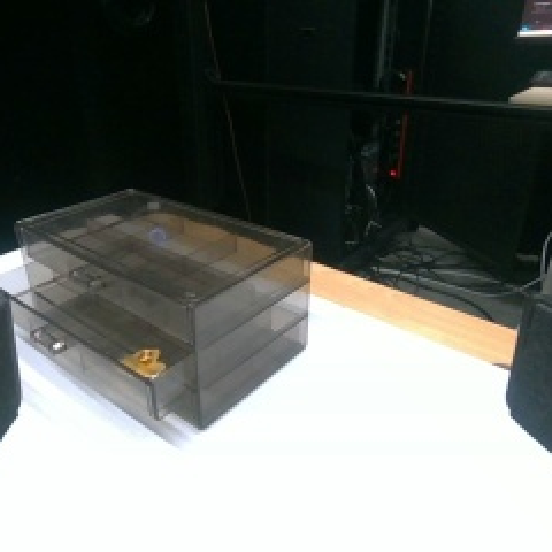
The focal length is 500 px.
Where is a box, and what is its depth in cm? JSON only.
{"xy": [164, 304], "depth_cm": 32.7}
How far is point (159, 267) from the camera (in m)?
0.405
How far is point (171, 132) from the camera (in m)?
1.448
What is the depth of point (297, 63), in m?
1.644
